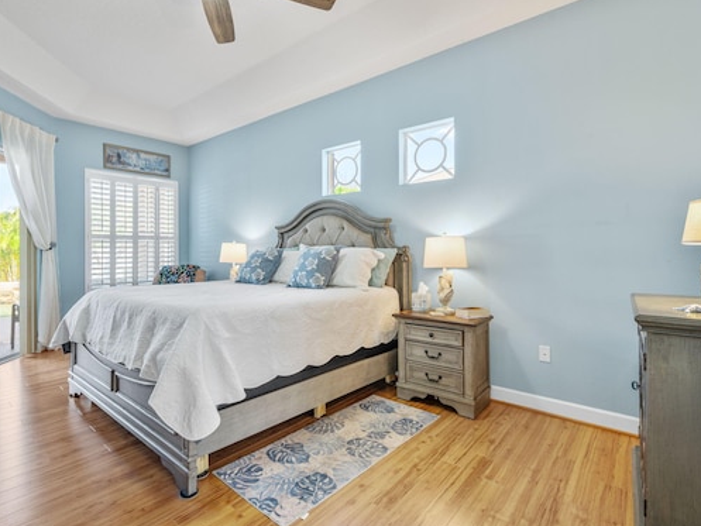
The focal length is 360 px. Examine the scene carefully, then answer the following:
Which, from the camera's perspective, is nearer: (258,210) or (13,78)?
(13,78)

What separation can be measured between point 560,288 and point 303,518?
7.40 ft

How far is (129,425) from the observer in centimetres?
205

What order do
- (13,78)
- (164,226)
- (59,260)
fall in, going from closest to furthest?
(13,78), (59,260), (164,226)

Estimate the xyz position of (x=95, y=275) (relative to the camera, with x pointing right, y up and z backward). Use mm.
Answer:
(-3549, -178, -4789)

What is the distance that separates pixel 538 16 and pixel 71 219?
216 inches

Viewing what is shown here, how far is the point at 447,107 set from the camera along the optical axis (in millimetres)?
3223

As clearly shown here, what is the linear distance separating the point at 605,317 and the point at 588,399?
22.6 inches

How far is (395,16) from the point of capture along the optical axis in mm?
2997

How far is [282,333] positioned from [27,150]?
396 cm

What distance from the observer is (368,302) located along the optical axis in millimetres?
2939

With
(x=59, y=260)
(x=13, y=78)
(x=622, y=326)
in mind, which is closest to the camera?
(x=622, y=326)

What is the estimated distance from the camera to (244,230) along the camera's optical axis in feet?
16.4

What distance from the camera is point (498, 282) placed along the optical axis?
9.77 ft

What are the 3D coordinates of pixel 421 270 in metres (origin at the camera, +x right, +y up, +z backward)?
(0.63, -0.07, -3.38)

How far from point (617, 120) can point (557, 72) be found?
1.76 feet

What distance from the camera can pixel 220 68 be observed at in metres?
3.95

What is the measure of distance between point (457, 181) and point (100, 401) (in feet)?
10.5

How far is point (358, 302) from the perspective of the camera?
9.32 feet

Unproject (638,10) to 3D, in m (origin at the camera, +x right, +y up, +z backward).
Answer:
(1.80, 1.59, -2.47)

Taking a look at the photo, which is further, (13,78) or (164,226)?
(164,226)

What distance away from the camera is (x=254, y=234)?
4.87 meters

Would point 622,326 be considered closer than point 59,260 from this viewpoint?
Yes
